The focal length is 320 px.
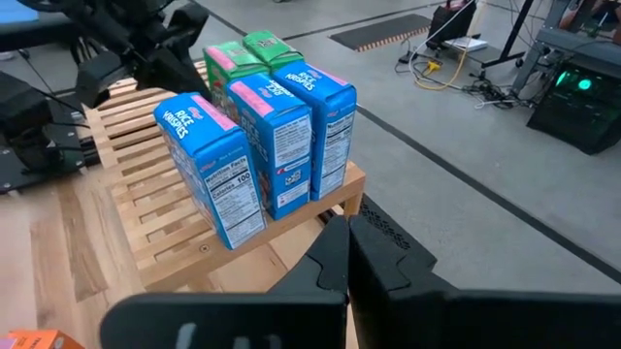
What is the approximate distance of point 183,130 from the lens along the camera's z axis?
218 millimetres

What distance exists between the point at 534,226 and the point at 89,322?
1888 mm

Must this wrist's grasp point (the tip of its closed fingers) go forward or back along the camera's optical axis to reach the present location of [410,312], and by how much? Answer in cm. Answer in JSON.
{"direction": "back", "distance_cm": 5.9}

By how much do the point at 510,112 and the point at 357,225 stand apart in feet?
9.367

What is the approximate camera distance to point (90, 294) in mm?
425

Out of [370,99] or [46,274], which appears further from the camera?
[370,99]

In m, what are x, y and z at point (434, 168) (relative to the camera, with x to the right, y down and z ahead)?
(0.736, -0.050, 1.934)

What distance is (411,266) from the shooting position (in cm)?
6.9

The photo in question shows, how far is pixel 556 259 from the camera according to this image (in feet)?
4.859

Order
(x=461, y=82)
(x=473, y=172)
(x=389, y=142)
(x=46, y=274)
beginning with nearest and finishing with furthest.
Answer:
(x=46, y=274) < (x=473, y=172) < (x=389, y=142) < (x=461, y=82)

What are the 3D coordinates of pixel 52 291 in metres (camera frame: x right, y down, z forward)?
(-0.361, 0.158, 0.426)

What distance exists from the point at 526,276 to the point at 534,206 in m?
0.508

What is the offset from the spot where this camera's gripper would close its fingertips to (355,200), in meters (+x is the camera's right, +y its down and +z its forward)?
(0.041, 0.012, 0.294)

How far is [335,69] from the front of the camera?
2.918 meters

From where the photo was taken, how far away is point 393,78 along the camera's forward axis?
281.7 cm

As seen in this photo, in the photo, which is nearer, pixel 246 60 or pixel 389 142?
pixel 246 60

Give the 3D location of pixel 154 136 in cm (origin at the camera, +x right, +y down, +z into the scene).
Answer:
(-21.5, -5.4, 41.8)

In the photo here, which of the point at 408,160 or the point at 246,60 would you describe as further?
the point at 408,160

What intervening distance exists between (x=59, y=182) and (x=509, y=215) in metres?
1.887

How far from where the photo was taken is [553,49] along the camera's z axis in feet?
7.711

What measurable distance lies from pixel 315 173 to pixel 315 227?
230 mm

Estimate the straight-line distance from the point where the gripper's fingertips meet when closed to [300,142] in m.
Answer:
0.164

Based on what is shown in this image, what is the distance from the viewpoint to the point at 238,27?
3617 mm

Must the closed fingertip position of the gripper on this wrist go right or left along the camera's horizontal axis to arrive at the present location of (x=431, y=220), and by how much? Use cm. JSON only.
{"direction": "right", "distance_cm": 59.6}

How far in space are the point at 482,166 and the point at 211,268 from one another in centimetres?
203.5

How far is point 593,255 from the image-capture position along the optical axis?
4.942 feet

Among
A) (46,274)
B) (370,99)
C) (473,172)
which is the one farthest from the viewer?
(370,99)
